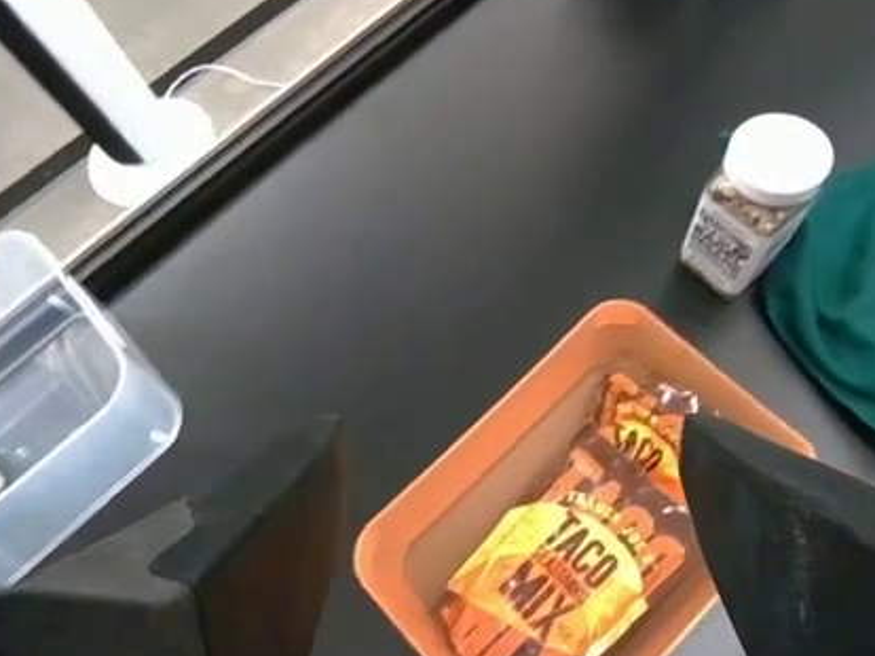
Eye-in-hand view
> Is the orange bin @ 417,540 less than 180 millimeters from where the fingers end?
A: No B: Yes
A
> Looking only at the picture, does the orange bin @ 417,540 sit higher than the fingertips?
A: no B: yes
A
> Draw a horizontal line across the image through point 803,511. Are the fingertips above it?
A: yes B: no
A
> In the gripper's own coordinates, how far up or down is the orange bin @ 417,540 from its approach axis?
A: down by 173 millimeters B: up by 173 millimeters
A
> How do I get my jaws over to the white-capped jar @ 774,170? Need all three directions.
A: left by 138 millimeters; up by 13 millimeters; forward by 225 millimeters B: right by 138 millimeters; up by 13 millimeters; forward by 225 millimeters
B
